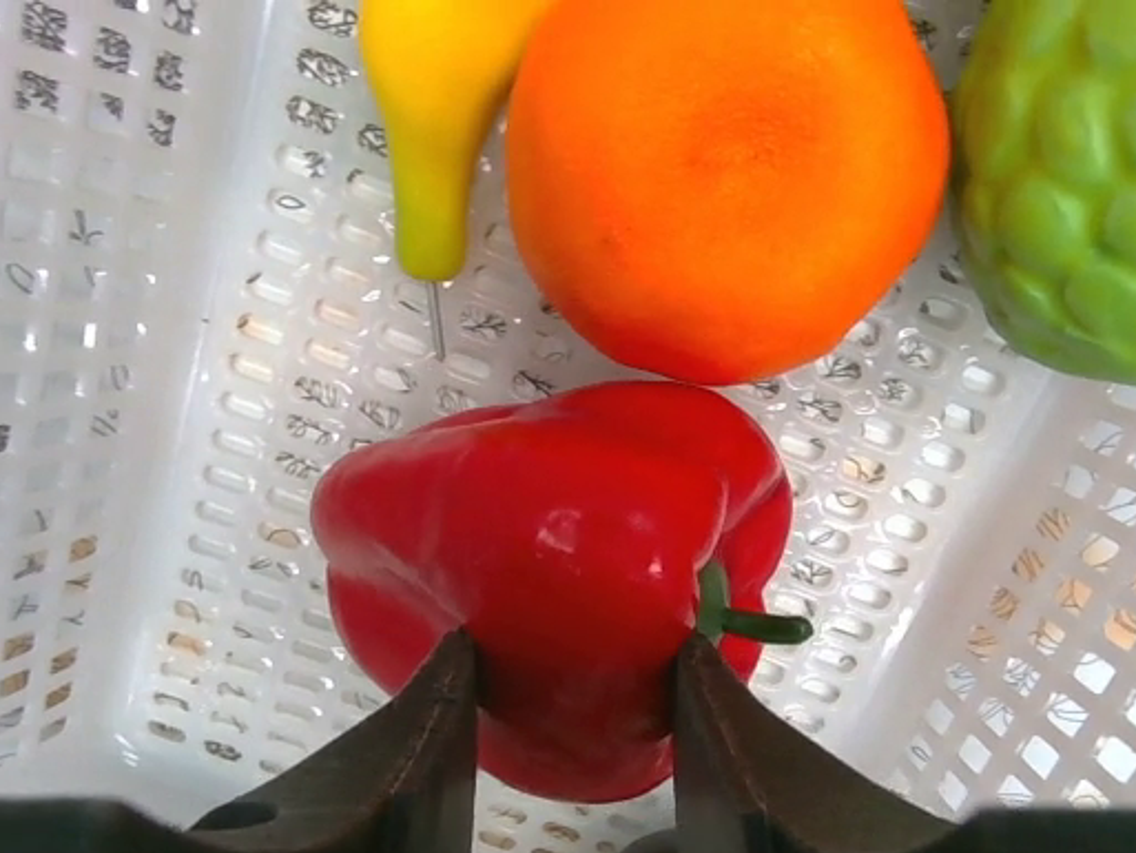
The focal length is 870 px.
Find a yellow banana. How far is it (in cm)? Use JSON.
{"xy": [435, 100], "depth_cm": 15.5}
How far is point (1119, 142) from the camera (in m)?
0.119
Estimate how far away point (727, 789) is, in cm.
8.8
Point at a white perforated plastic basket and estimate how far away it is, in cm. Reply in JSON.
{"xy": [58, 333], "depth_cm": 16.9}
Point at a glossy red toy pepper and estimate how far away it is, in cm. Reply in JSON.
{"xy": [545, 555], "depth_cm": 12.9}
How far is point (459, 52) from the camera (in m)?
0.149
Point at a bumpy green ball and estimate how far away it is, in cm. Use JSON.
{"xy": [1132, 156], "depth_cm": 11.9}
